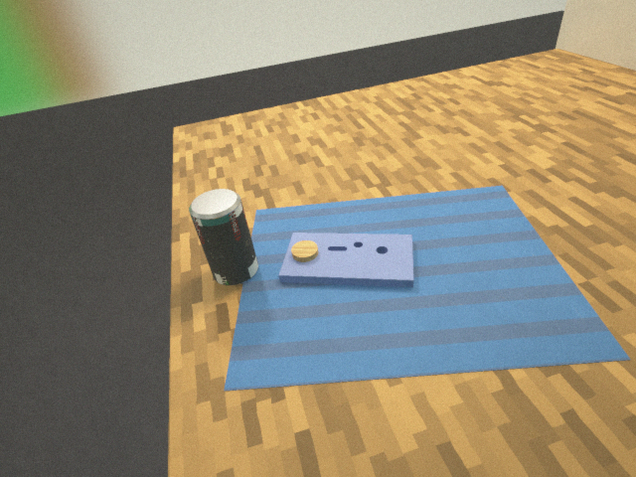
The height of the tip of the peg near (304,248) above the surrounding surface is 0.4 inches.
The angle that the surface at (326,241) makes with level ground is 1 deg.
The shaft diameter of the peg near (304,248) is 1.5 inches.
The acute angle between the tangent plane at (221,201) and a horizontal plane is 0 deg.
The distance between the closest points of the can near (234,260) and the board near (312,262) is 1.5 inches.
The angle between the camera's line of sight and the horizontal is 38 deg.
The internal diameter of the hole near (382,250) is 0.7 inches.
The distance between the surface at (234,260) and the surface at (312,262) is 4.2 inches.
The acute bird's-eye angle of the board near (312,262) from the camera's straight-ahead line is 76 deg.
